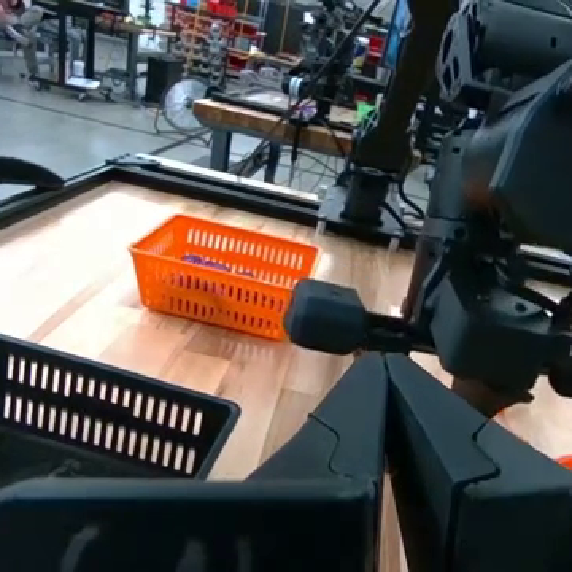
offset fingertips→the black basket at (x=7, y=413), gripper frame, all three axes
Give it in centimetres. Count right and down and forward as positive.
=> -20.4, 11.1, 15.4
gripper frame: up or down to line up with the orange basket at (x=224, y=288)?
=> down
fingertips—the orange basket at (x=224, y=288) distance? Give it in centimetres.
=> 33.4
